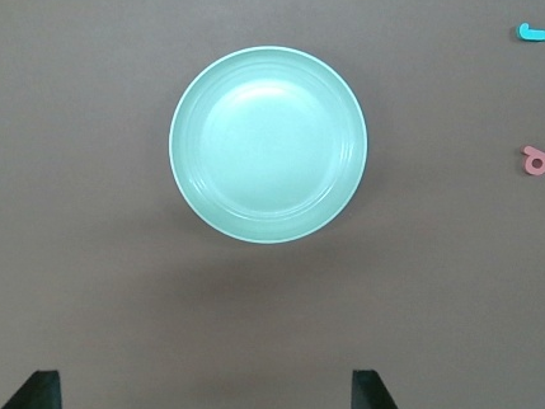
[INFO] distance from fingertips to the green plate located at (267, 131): 371mm
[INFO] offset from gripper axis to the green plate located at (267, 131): right: 39mm and up: 97mm
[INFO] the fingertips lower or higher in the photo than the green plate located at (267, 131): lower
